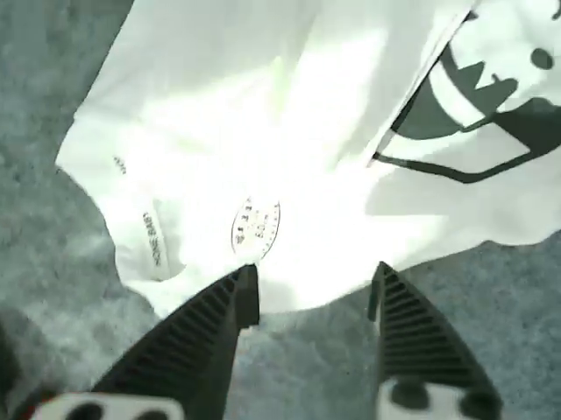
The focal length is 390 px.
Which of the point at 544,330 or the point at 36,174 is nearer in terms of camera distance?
the point at 36,174

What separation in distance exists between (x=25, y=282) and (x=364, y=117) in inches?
7.61

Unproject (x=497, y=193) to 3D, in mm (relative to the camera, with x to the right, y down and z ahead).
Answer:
(93, -7, 169)

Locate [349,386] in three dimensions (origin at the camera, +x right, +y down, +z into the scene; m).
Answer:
(0.041, 0.102, 0.230)

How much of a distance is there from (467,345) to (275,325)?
106mm

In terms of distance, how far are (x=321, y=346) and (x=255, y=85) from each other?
0.469ft

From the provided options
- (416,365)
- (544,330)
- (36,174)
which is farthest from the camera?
(544,330)

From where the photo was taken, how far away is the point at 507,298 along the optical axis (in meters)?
0.21

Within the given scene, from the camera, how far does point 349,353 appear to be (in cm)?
22.3

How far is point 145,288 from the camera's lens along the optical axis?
202 millimetres

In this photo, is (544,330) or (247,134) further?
(544,330)

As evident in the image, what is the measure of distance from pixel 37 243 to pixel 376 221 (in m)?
0.17

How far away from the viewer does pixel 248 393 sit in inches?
9.17

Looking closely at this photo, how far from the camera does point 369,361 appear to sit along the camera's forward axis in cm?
22.3

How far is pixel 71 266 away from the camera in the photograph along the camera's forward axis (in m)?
0.21

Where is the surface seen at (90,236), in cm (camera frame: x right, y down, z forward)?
(-9.6, 1.3, 20.3)

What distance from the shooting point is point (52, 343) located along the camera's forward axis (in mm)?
224

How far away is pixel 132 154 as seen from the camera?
0.620 ft

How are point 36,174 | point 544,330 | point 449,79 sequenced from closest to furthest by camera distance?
point 449,79, point 36,174, point 544,330

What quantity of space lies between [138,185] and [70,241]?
48mm

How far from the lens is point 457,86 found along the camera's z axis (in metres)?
0.17

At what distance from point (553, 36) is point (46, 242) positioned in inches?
9.95

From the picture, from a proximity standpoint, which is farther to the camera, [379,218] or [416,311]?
[379,218]
